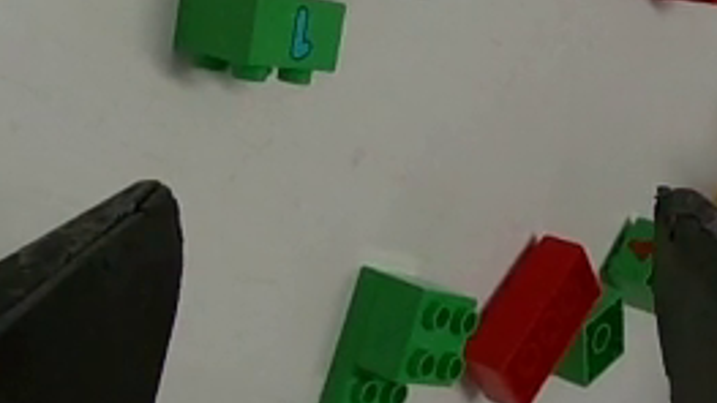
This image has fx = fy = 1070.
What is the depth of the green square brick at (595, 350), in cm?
46.4
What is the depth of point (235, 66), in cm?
27.6
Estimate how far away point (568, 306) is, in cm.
43.1
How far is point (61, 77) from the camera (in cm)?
26.4
